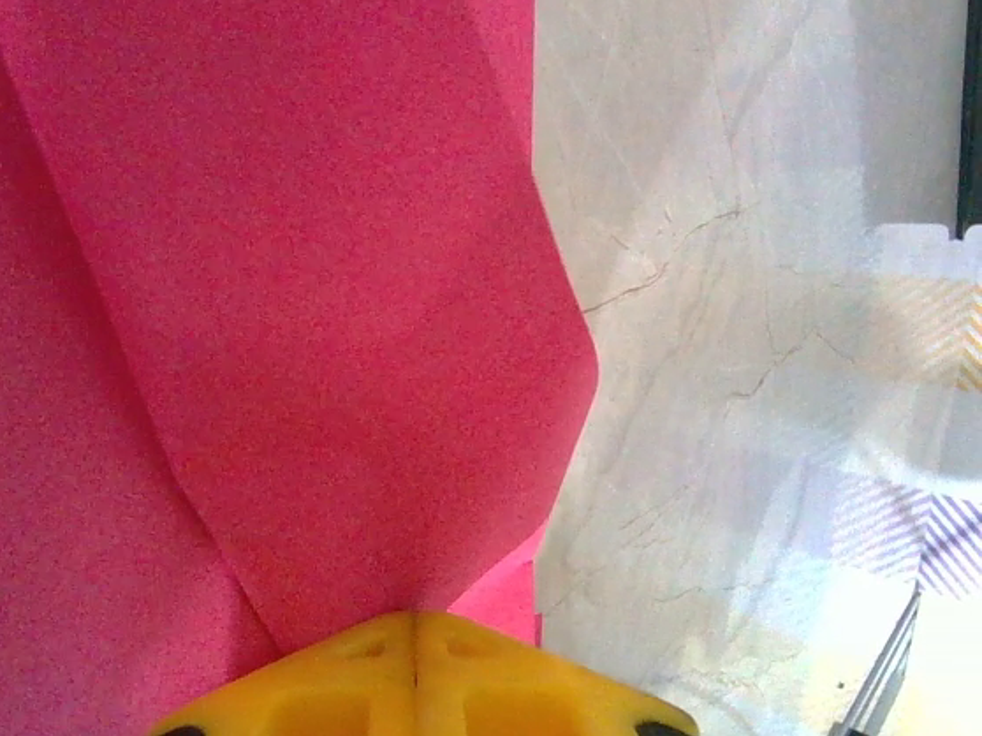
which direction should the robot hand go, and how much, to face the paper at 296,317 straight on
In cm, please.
Left: 1cm, up: 5cm
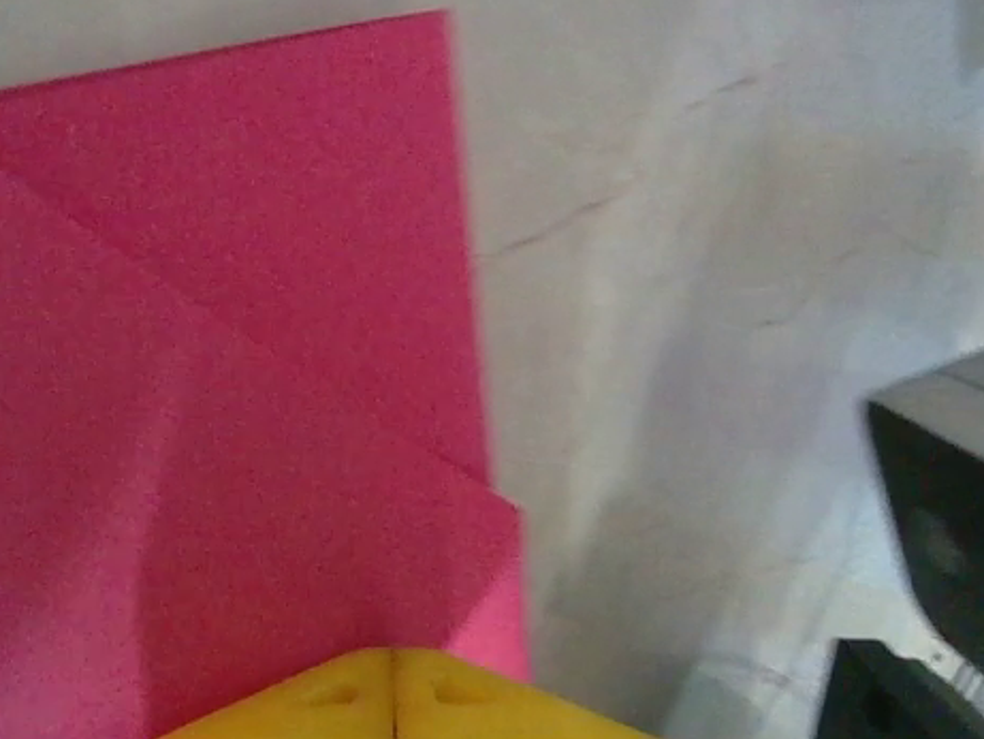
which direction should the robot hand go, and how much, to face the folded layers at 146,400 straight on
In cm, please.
Left: 2cm, up: 4cm
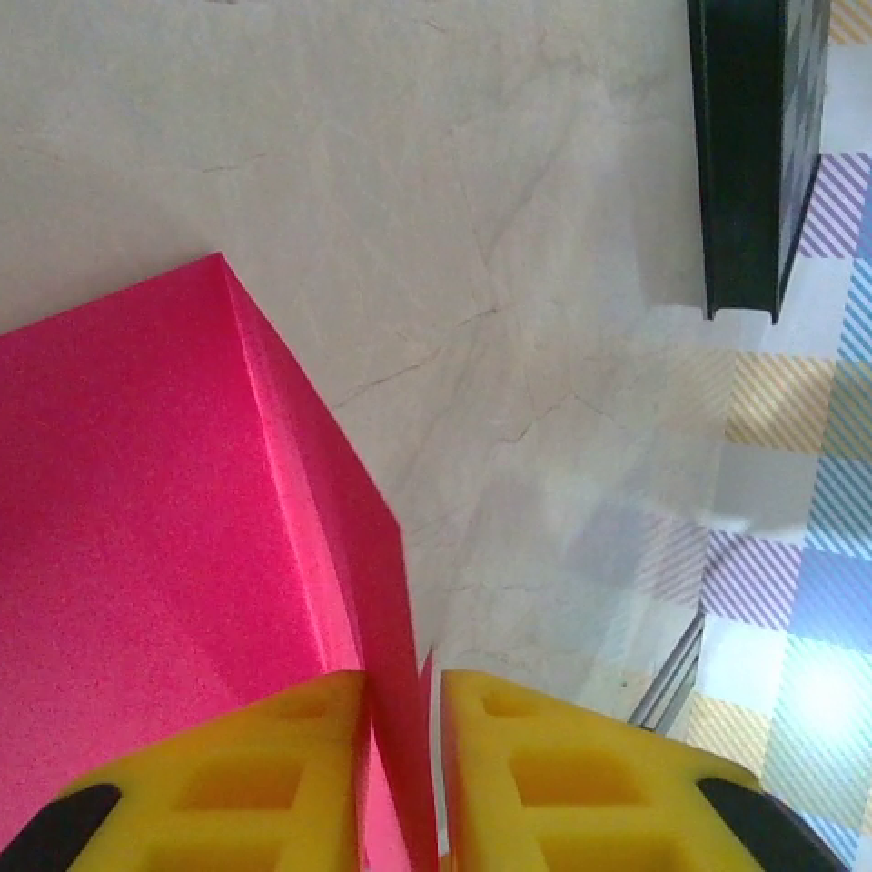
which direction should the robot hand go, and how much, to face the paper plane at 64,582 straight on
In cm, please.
Left: 5cm, up: 0cm
